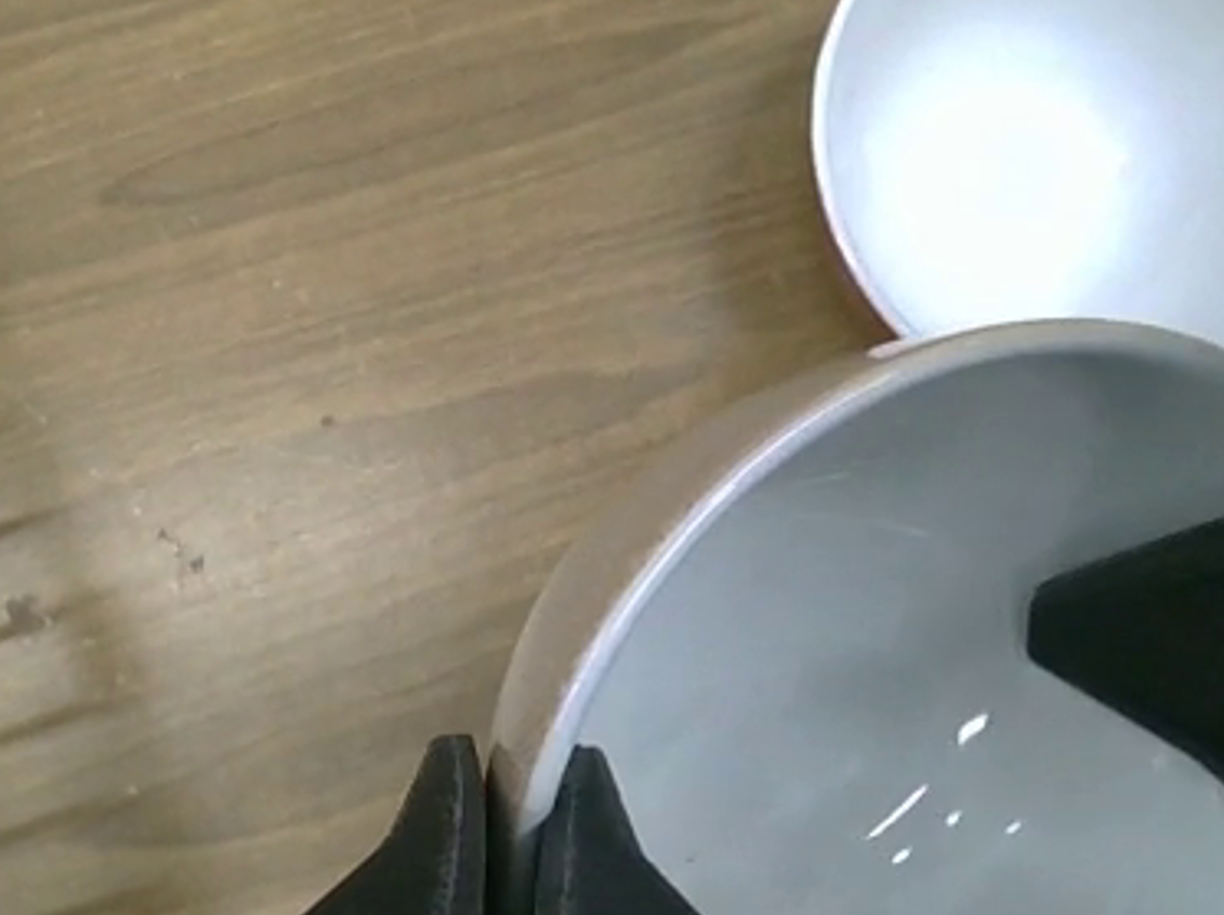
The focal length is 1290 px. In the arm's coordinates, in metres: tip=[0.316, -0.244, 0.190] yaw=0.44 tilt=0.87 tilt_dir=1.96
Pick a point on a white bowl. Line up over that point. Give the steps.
White bowl: pixel (1094, 77)
Spot straight below the gripper: (526, 687)
Gap right in the image: about 0.137 m
Gap up in the image: about 0.147 m
Image right, in the arm's axes = (cos(yaw), sin(yaw)) = (cos(0.44), sin(0.44)) = (0.905, 0.426)
Image up, in the arm's axes = (-sin(yaw), cos(yaw)) = (-0.426, 0.905)
Move = gap right * image right + gap up * image up = 0.137 * (0.905, 0.426) + 0.147 * (-0.426, 0.905) = (0.061, 0.191) m
Goal = tip + move = (0.316, -0.244) + (0.061, 0.191) = (0.377, -0.053) m
Length of the move = sqrt(0.061^2 + 0.191^2) = 0.201 m
Lined up before moving (within 0.02 m)? 0.201 >= 0.02, so no
